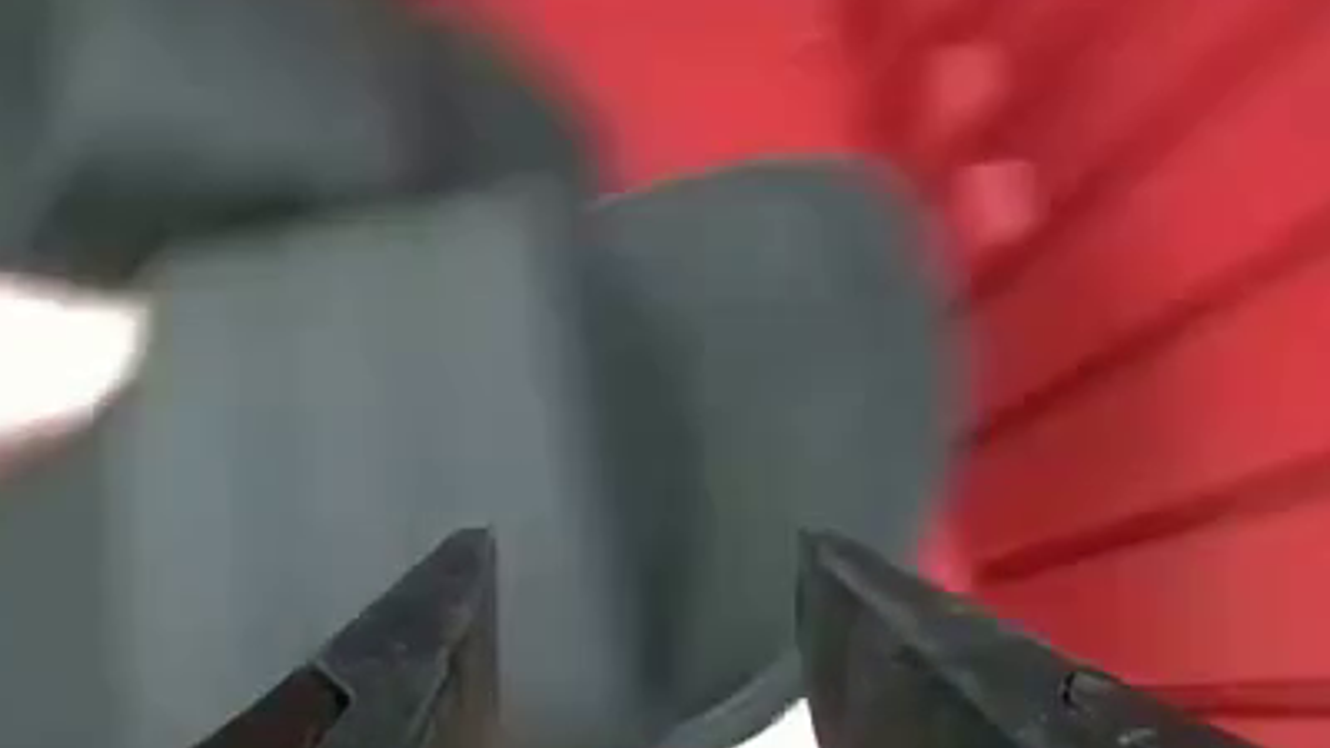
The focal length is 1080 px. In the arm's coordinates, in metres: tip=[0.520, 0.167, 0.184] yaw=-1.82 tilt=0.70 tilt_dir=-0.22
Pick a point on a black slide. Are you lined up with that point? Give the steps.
Black slide: pixel (450, 447)
Spot straight below the gripper: (630, 637)
Gap right in the picture ~ -0.029 m
Gap up in the picture ~ 0.031 m
Picture right, in the arm's axes = (cos(yaw), sin(yaw)) = (cos(-1.82), sin(-1.82)) = (-0.247, -0.969)
Picture up, in the arm's axes = (-sin(yaw), cos(yaw)) = (0.969, -0.247)
Move = gap right * picture right + gap up * picture up = -0.029 * (-0.247, -0.969) + 0.031 * (0.969, -0.247) = (0.037, 0.020) m
Goal = tip + move = (0.520, 0.167) + (0.037, 0.020) = (0.557, 0.187) m
Distance to move = sqrt(0.037**2 + 0.020**2) = 0.042 m
Lined up (within 0.02 m)? 0.042 >= 0.02, so no
